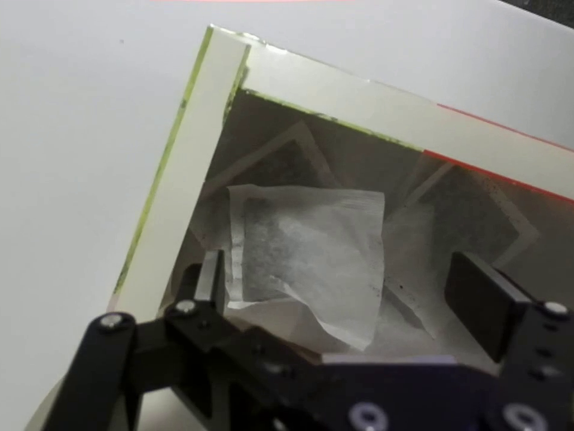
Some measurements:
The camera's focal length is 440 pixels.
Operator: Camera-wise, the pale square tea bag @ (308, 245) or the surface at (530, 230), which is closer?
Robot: The pale square tea bag @ (308, 245)
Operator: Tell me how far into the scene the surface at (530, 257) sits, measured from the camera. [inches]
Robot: 9.4 inches
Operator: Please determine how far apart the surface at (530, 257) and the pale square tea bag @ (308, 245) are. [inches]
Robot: 4.9 inches
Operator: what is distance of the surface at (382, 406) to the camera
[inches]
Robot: 3.1 inches
